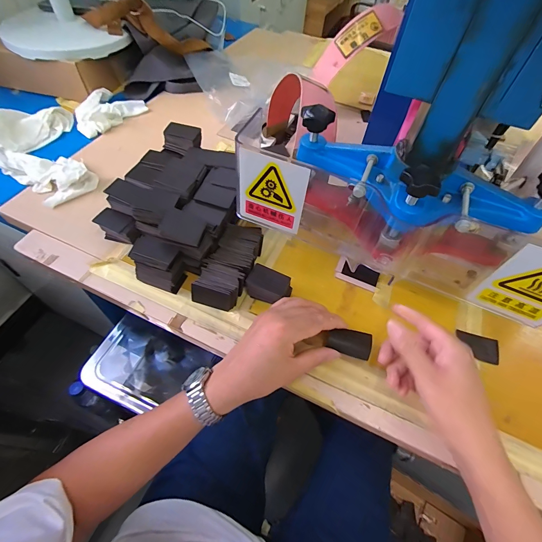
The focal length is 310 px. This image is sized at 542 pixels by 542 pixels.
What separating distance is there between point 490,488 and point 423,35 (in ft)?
1.235

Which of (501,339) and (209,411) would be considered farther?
(501,339)

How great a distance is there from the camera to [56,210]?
531mm

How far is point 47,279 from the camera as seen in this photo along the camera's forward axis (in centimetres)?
115.2

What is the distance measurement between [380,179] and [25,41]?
2.583 feet

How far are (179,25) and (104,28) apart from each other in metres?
0.183

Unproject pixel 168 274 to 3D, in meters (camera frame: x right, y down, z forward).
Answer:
(-0.140, 0.004, 0.420)

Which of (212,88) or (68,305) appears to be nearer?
(212,88)

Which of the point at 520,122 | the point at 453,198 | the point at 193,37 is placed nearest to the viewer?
the point at 520,122

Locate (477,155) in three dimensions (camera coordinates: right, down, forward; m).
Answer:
(0.249, -0.139, 0.369)

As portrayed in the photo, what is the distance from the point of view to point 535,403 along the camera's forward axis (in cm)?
38.4

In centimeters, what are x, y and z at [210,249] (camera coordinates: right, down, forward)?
(-9.0, -3.3, 45.5)

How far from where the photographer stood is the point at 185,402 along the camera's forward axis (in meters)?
0.350

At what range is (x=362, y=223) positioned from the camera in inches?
12.84

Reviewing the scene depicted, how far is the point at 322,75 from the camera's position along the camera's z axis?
2.148 feet

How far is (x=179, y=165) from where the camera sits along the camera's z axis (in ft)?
1.607

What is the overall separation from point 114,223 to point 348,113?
55.5 cm

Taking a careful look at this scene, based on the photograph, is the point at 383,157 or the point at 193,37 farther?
the point at 193,37

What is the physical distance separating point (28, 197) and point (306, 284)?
504 millimetres

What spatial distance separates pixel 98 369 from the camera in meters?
0.671

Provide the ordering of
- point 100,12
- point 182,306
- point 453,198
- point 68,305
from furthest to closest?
1. point 68,305
2. point 100,12
3. point 182,306
4. point 453,198

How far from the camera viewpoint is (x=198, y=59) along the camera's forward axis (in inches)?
30.69

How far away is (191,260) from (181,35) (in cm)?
65.9
